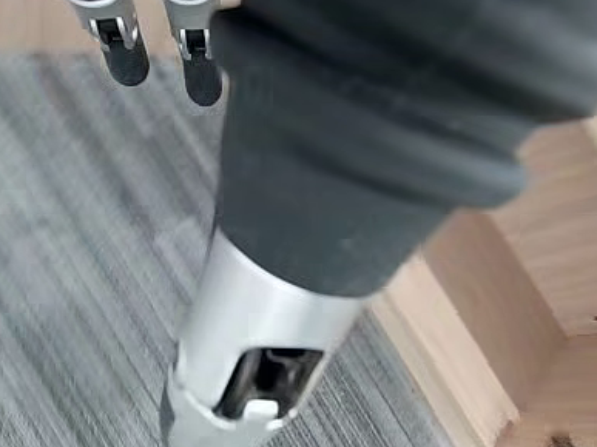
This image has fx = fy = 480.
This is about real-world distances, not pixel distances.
est. distance the spot at pixel (290, 440) to the spot at pixel (122, 110):
52.9 centimetres
more distant of the spot at pixel (290, 440) / the spot at pixel (230, 43):
the spot at pixel (290, 440)
farther object (the spot at pixel (242, 23) | the spot at pixel (39, 171)):
the spot at pixel (39, 171)
